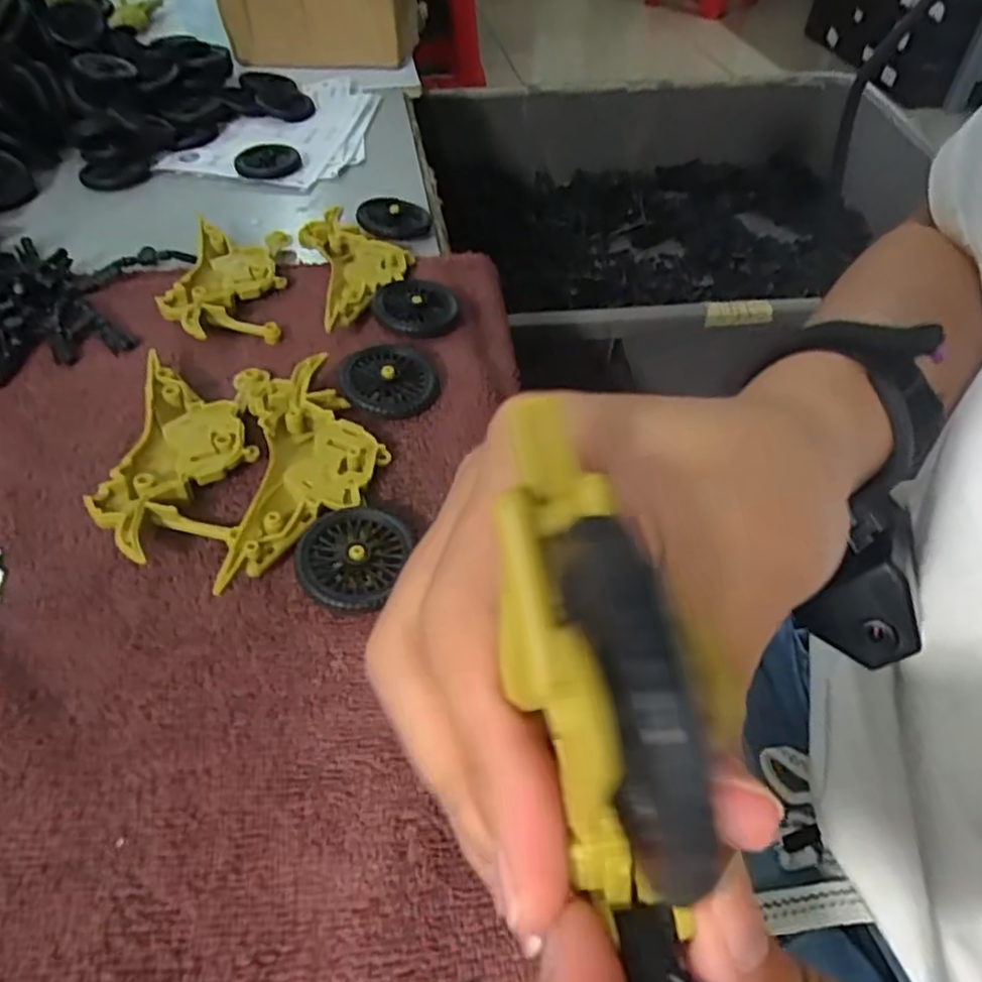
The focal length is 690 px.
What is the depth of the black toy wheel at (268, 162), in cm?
41.8
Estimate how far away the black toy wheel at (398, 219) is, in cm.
36.4
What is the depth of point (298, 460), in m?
0.242
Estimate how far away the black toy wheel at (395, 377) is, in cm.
27.4
